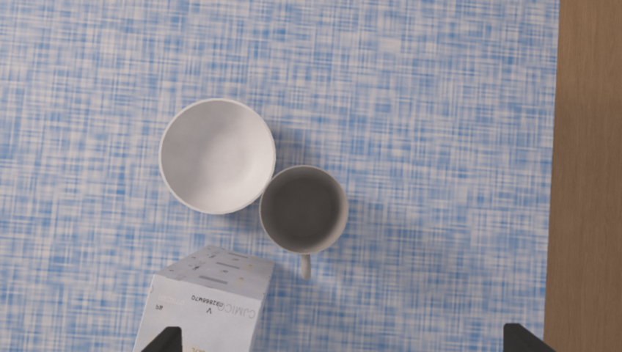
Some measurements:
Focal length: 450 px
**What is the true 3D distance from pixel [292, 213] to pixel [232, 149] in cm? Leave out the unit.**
11.0

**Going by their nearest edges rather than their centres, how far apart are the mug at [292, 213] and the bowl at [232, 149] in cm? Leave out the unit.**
0.7

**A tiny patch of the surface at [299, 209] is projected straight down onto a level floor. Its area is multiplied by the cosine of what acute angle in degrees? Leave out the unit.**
0

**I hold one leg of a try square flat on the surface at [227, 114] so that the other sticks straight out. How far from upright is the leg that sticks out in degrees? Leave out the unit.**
46

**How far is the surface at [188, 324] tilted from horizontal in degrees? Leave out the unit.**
0

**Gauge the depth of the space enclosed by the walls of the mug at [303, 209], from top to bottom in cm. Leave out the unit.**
10.6

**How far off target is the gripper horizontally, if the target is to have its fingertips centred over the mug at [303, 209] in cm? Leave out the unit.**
3.2

